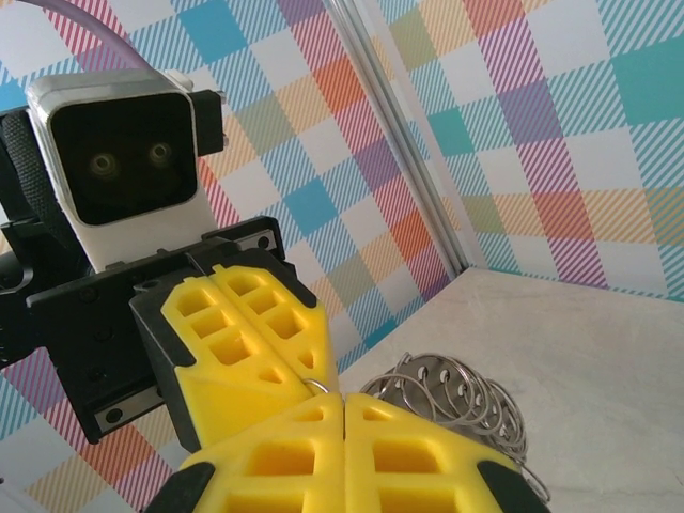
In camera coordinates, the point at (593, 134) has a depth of 56 centimeters.
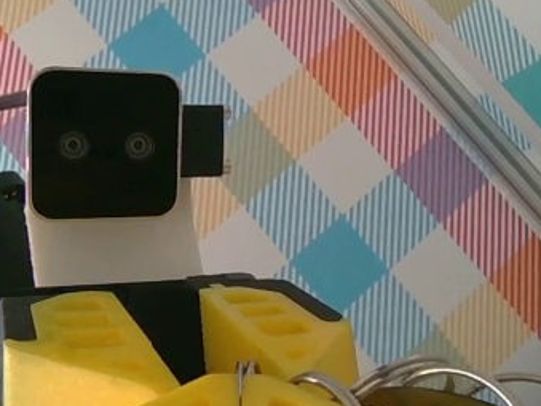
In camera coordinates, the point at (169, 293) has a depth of 17 centimeters.
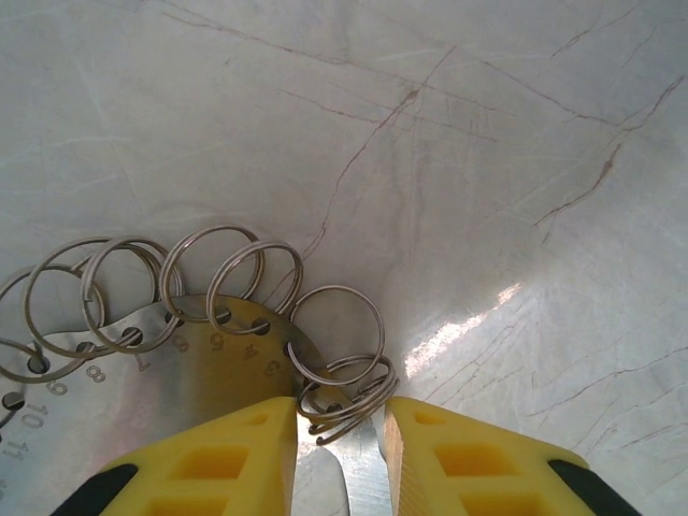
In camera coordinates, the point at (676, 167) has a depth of 11 centimeters.
